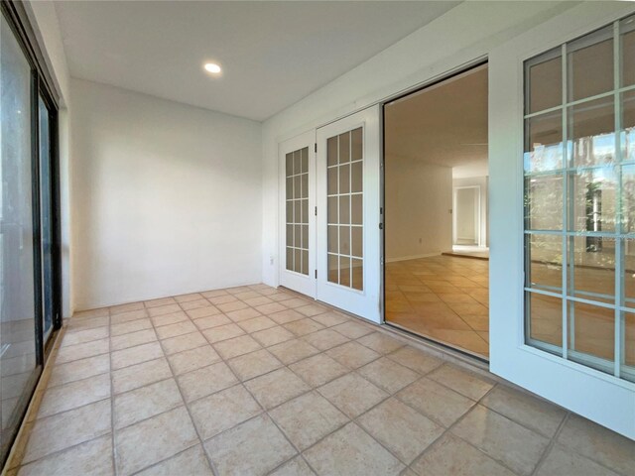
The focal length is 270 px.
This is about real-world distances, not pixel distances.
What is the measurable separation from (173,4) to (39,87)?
121cm

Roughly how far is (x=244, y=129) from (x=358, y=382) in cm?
394

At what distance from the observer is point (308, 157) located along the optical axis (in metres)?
3.65

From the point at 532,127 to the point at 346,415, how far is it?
6.69 feet

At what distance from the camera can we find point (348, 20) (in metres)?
2.17

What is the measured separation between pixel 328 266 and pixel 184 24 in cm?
268

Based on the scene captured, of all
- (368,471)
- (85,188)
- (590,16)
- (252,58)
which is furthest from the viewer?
(85,188)

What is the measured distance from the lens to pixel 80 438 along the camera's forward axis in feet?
4.44

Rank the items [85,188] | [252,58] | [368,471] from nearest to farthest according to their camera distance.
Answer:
[368,471] < [252,58] < [85,188]

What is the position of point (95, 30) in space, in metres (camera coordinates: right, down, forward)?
(-1.87, -1.75, 2.30)

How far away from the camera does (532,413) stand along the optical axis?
153 centimetres

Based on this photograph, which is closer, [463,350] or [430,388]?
[430,388]

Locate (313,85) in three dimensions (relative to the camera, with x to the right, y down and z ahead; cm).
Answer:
(-5, -182, 326)

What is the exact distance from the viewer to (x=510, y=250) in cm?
176

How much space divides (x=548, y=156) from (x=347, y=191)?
1.79m

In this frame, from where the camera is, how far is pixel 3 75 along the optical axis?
138 cm

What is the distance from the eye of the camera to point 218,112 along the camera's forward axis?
4062 millimetres

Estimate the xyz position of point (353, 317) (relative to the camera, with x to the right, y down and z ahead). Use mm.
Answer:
(396, 872, 2982)

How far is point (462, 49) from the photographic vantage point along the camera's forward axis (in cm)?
198

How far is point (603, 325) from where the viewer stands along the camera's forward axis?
1.47 m

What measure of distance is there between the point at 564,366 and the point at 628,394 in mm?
248

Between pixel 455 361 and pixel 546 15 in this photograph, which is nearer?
pixel 546 15

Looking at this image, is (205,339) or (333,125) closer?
(205,339)
